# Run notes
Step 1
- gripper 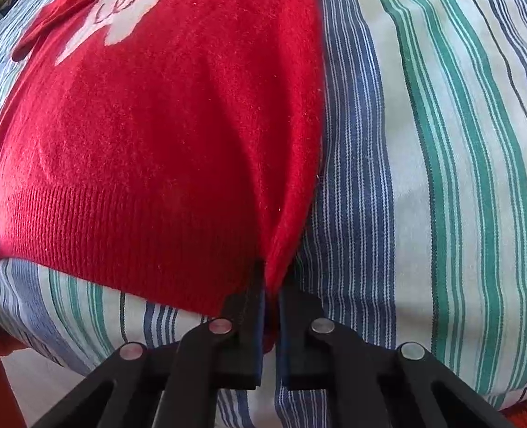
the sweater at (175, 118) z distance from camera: 4.6 in
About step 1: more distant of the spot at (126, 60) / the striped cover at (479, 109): The spot at (126, 60)
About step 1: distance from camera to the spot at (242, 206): 4.1 in
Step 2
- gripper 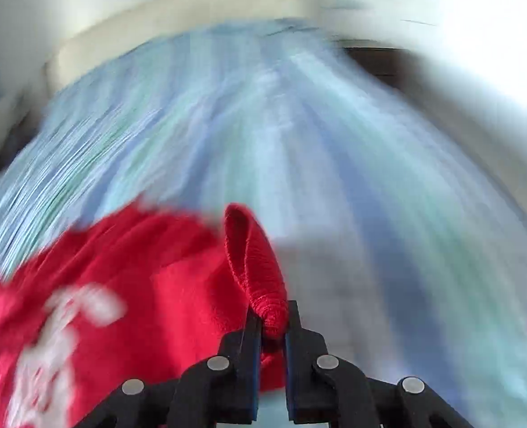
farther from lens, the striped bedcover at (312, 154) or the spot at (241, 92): The spot at (241, 92)
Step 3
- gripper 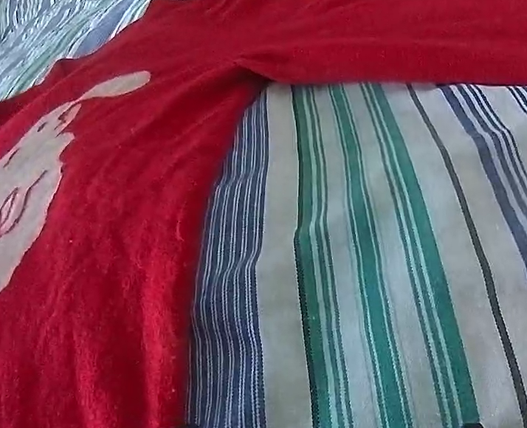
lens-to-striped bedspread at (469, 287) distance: 4.9 in
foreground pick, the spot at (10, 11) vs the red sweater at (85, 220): The red sweater at (85, 220)
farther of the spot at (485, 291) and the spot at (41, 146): The spot at (41, 146)
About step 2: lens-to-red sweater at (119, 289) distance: 10.2 in
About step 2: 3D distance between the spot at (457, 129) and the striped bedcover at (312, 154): 44.7 in
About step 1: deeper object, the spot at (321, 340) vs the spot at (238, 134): The spot at (238, 134)
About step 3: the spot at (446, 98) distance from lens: 7.3 in
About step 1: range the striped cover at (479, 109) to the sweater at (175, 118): 5.2 in
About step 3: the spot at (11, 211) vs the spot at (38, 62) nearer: The spot at (11, 211)
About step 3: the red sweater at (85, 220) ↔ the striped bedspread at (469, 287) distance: 7.0 in
